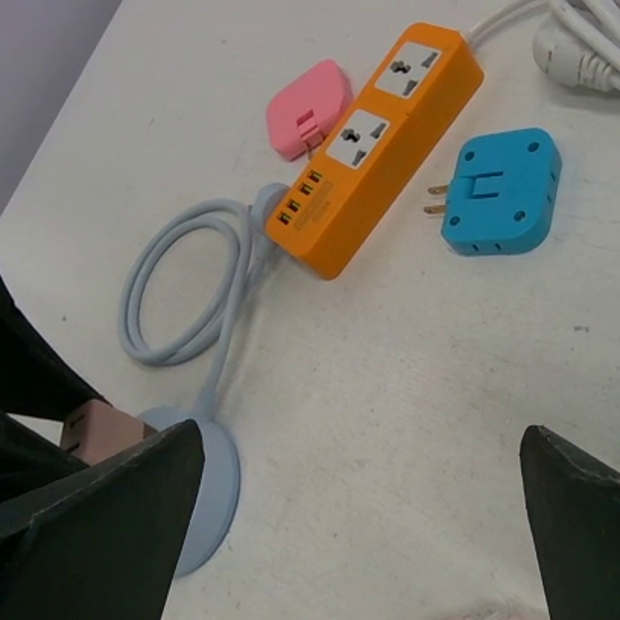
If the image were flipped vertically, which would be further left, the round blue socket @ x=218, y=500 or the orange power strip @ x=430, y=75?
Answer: the round blue socket
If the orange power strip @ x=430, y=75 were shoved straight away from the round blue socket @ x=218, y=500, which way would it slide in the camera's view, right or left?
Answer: right
